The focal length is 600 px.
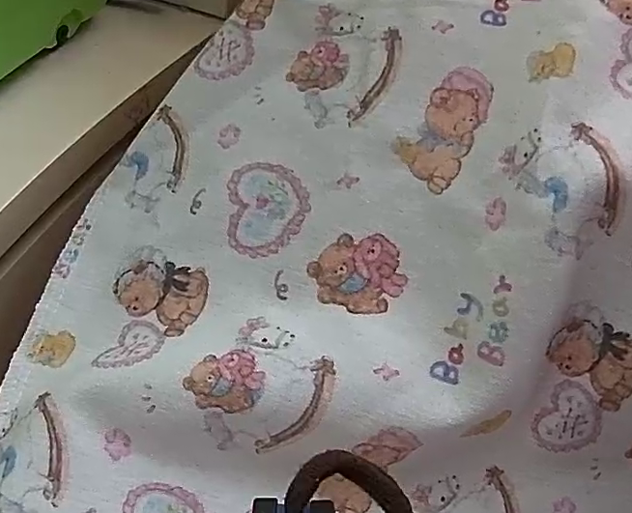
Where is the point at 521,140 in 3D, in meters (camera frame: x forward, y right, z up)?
(0.185, 0.067, 0.040)

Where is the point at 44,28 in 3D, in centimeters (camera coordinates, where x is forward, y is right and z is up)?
(28.5, -14.4, 13.1)

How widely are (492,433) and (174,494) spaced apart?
113 millimetres

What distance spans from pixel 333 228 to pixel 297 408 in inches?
2.61

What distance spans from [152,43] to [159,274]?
0.607 feet

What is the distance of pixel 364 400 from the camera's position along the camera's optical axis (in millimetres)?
182

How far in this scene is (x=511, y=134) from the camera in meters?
0.190

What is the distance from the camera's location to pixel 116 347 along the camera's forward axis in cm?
20.4

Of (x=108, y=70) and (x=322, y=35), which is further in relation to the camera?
(x=108, y=70)

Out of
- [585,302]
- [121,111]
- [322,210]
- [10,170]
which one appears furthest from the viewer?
[121,111]

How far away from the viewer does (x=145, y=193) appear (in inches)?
9.16

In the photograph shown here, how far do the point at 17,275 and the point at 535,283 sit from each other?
230 millimetres

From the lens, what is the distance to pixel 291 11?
0.756 ft

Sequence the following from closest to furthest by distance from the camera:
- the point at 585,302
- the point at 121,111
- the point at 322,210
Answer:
the point at 585,302
the point at 322,210
the point at 121,111

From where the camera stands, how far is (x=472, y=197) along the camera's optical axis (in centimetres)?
19.6

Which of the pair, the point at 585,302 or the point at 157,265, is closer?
the point at 585,302

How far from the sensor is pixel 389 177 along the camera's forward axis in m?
0.210

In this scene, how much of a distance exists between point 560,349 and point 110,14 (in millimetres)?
331

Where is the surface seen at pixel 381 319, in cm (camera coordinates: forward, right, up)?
(19.7, 2.2, -2.1)

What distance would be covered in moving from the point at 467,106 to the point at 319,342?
99 millimetres

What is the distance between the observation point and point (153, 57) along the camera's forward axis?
0.324 metres

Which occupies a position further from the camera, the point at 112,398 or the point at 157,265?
the point at 157,265

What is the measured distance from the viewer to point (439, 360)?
189mm
